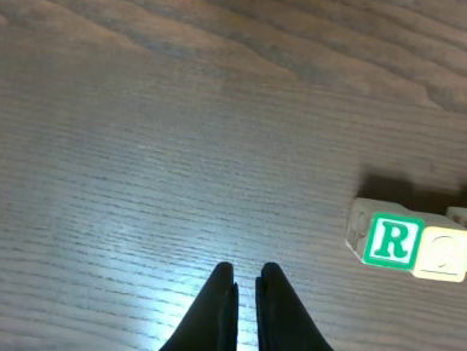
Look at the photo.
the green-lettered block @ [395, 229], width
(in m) 0.028
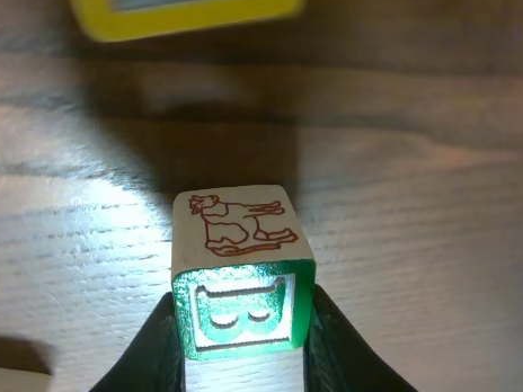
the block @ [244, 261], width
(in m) 0.030
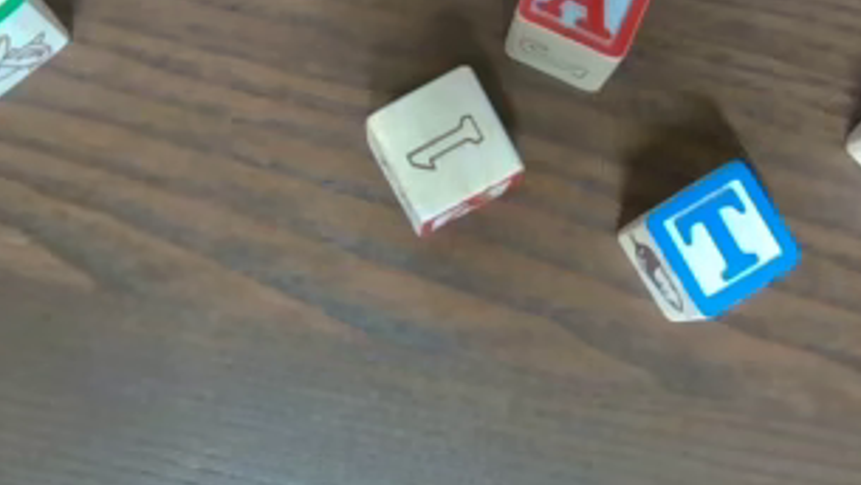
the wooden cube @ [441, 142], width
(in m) 0.030
